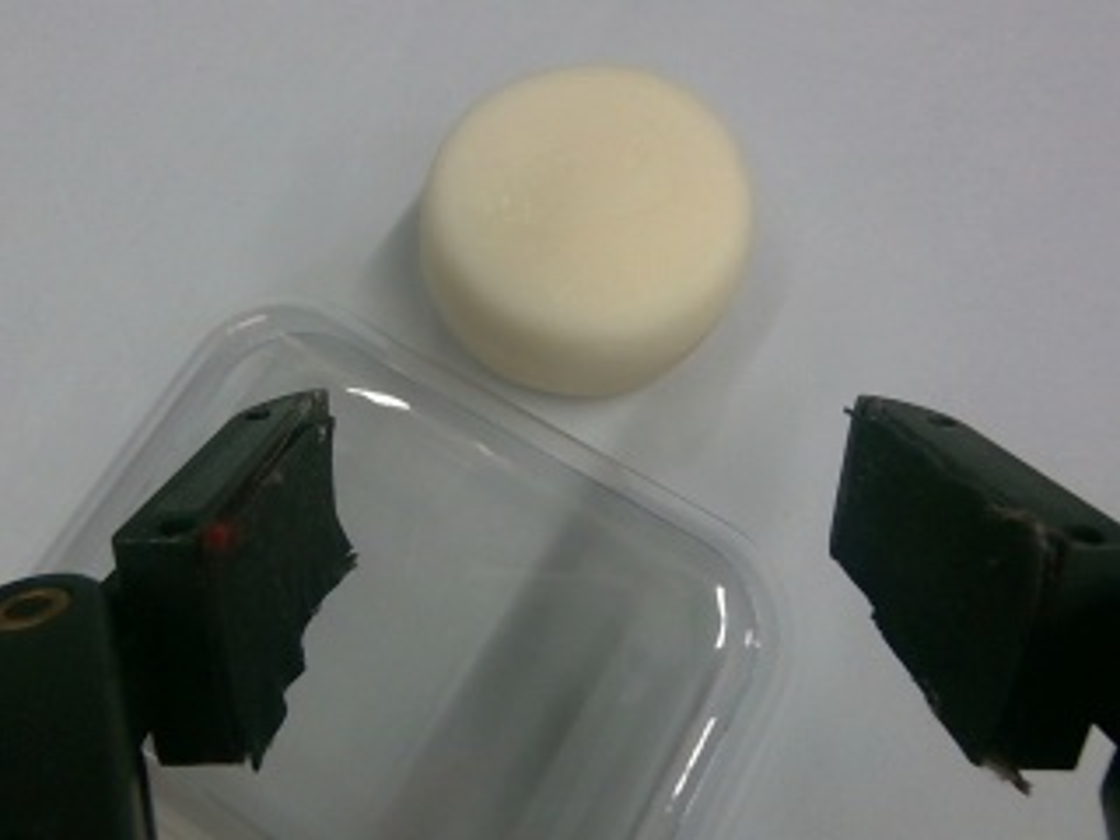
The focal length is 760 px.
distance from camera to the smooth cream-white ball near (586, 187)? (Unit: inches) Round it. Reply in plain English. The range from the camera to the smooth cream-white ball near (586, 187) is 6 in.
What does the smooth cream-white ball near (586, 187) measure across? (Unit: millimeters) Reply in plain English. The smooth cream-white ball near (586, 187) is approximately 63 mm in width.
